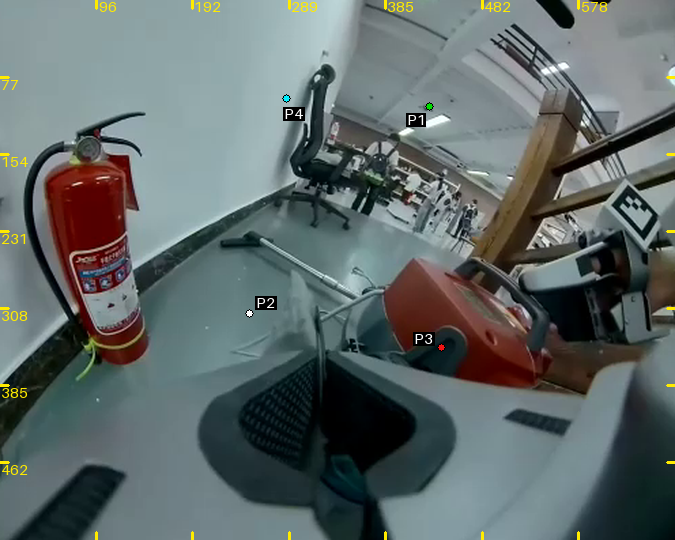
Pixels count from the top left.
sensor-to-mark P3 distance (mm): 145
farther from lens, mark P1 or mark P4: mark P1
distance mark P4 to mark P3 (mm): 1335
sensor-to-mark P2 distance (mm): 595
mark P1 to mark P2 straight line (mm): 4879
